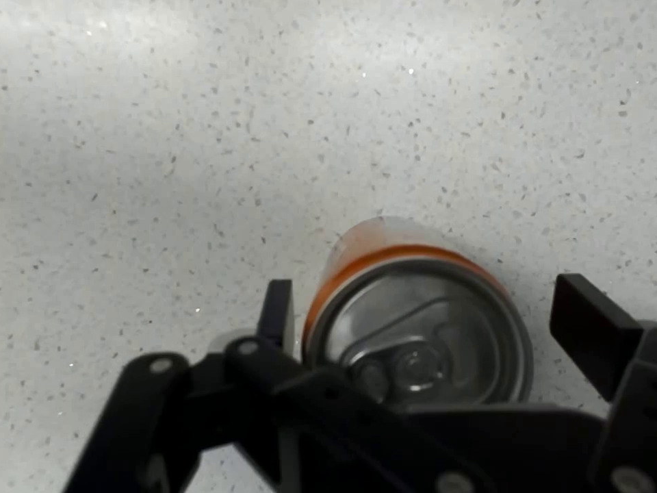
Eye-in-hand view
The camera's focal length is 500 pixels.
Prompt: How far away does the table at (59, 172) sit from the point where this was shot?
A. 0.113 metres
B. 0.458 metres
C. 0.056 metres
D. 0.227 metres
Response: D

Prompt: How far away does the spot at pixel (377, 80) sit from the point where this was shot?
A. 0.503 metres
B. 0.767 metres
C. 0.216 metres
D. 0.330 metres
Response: C

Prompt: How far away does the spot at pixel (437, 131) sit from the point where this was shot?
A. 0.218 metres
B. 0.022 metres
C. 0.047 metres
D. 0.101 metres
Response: A

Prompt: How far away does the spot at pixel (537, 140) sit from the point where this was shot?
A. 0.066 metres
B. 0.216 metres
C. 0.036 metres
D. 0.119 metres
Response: B

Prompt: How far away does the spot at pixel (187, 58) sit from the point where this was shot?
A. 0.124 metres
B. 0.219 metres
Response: B

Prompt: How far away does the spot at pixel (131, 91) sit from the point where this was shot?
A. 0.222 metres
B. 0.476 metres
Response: A

